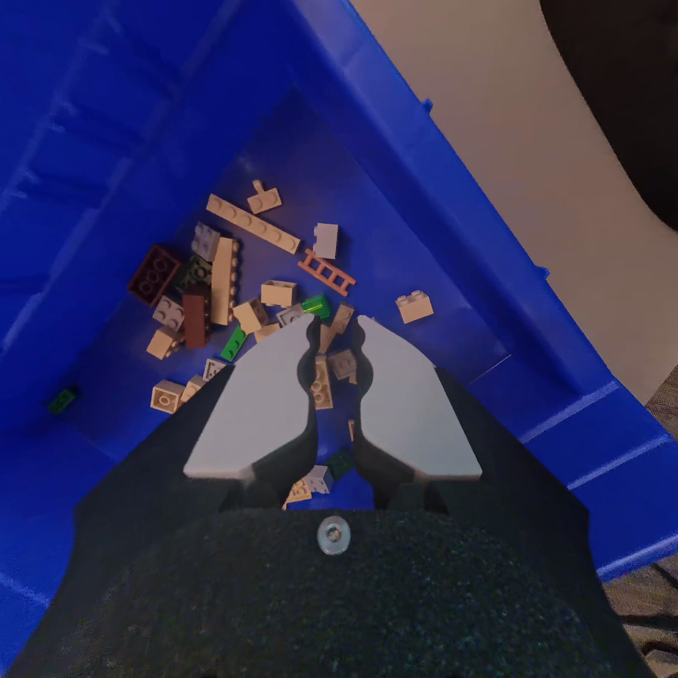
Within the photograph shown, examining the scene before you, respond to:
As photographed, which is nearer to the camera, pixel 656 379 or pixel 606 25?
pixel 606 25

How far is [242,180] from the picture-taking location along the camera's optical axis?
0.147 m

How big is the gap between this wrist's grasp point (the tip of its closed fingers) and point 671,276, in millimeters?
183

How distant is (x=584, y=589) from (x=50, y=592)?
9.59 inches

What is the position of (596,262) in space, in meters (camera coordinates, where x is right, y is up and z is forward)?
(0.139, 0.041, 0.154)

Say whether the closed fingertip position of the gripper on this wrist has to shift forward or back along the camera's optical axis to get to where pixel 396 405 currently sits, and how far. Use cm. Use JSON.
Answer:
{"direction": "back", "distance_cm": 6.4}

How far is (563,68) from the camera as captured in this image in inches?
4.98

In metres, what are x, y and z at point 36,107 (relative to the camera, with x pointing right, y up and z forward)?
(-0.077, 0.059, 0.073)

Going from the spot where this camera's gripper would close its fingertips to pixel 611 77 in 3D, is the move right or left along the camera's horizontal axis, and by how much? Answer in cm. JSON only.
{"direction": "right", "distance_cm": 11.5}

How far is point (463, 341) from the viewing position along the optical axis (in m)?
0.170

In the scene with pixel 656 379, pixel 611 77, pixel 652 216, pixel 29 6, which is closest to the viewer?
pixel 29 6

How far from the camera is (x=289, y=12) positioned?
0.294ft

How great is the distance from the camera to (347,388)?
183 millimetres

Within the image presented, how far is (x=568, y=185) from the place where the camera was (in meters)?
0.142

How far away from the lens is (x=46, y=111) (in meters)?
0.075

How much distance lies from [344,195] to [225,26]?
73mm

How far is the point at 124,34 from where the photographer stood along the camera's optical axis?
73 mm

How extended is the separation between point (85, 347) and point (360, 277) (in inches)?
7.03

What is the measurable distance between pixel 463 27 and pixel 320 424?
8.52 inches

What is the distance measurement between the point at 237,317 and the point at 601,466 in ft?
0.569

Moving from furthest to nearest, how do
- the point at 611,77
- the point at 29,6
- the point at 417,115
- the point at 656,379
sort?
the point at 656,379, the point at 611,77, the point at 417,115, the point at 29,6

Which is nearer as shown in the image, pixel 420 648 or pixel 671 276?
pixel 420 648

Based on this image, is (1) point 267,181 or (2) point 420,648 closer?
(2) point 420,648

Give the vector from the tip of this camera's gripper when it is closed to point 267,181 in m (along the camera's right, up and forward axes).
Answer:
(-0.035, 0.072, 0.003)

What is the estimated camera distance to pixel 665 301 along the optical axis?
0.521 ft

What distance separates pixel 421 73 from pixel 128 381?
24.0cm

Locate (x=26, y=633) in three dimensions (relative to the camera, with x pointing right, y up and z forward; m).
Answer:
(-0.156, -0.147, 0.142)
